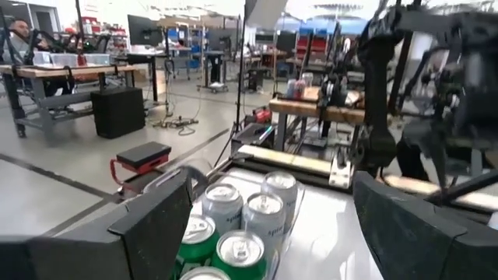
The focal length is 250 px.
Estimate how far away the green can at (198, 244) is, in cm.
29.7
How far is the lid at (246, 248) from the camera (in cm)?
28.2
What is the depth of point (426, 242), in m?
0.07
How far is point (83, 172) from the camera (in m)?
2.42
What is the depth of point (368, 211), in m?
0.09
